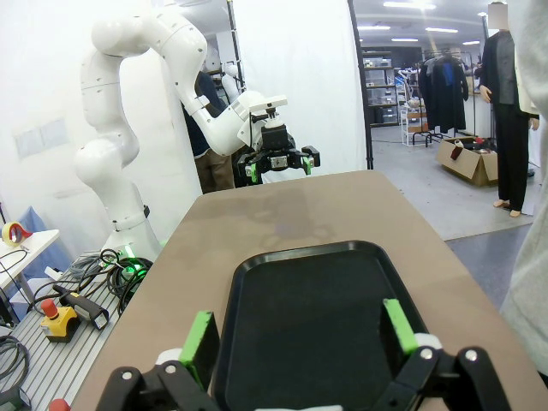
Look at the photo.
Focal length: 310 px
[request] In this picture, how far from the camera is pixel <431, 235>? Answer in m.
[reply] The camera is 0.51 m from pixel <431, 235>.
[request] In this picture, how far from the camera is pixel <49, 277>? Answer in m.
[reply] The camera is 1.35 m from pixel <49, 277>.
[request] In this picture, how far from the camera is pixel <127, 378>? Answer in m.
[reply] The camera is 0.09 m from pixel <127, 378>.
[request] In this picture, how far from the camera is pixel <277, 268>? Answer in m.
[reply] The camera is 0.53 m from pixel <277, 268>.
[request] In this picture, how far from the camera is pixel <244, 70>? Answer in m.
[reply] The camera is 2.23 m from pixel <244, 70>.
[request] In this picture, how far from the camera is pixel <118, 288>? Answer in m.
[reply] The camera is 0.73 m from pixel <118, 288>.
